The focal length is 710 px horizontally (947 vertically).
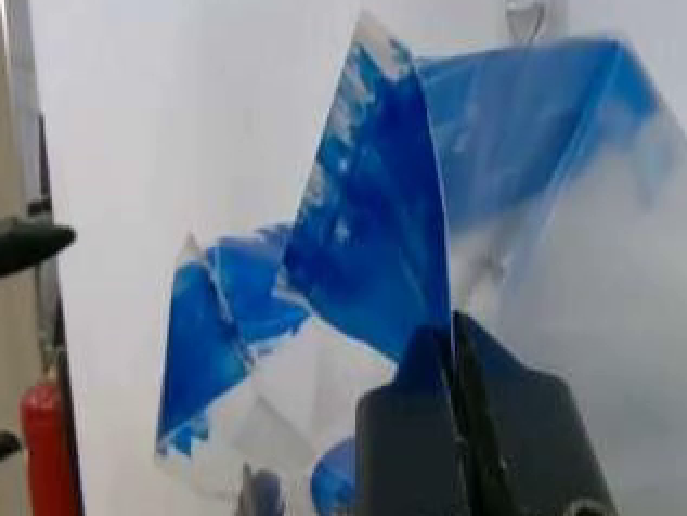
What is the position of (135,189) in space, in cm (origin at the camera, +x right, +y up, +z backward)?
(-22.4, 5.4, -78.1)

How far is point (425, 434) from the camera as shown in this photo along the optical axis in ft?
0.358

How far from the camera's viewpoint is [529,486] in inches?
3.73

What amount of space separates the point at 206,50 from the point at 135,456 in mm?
389

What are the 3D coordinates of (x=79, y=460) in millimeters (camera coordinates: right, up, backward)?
(-371, -214, -988)

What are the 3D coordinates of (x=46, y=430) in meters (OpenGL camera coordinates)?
(-0.435, -0.190, -1.036)

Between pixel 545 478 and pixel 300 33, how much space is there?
1.553ft

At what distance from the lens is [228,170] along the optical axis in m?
0.633

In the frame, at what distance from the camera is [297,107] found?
21.66 inches

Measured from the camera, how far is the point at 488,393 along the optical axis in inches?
4.53

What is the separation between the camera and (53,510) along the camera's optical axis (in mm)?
1040

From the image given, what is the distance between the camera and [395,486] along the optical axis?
9.9 centimetres

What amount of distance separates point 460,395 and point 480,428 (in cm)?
1.2

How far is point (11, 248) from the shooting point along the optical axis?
403 millimetres

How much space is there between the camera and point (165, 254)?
739 mm

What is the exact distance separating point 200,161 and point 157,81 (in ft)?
0.320

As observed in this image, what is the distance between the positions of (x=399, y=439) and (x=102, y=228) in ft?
2.645
